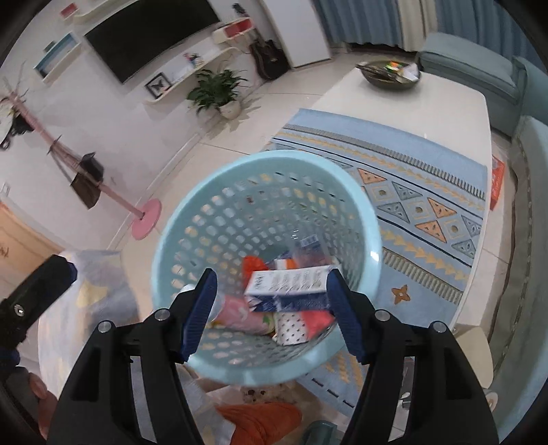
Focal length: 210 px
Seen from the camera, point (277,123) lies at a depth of 144 cm.
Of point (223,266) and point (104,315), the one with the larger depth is point (223,266).
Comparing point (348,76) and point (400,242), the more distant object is point (348,76).
